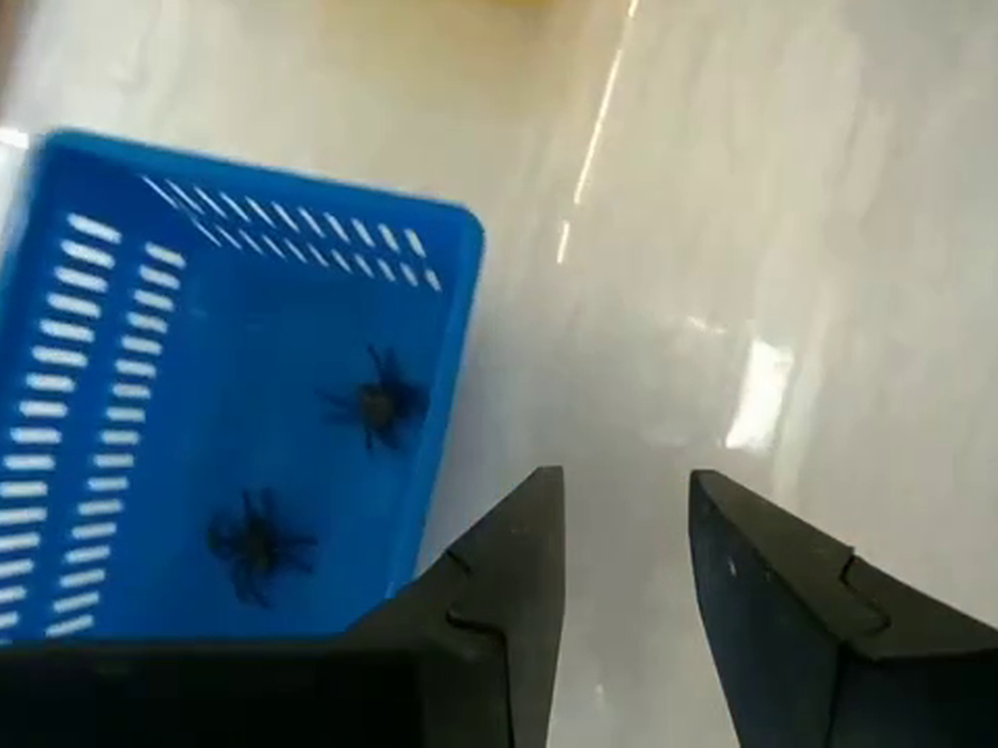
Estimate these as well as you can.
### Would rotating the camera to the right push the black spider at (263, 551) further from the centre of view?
Yes

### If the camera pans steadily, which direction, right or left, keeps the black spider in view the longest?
Left

